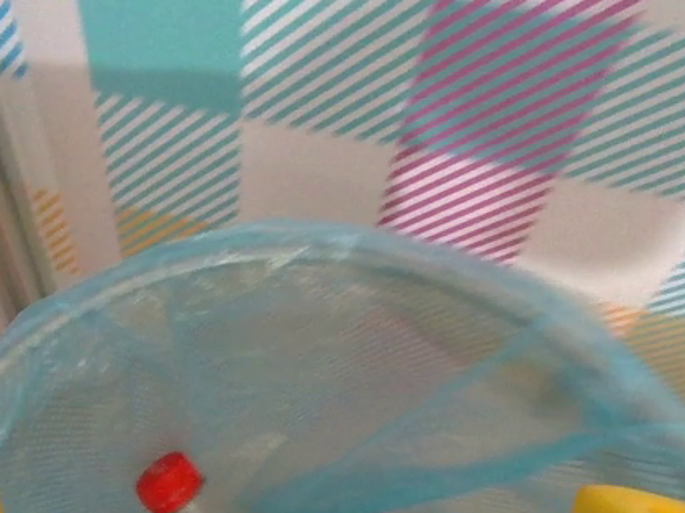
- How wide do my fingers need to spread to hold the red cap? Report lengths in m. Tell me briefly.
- Looks like 0.029 m.
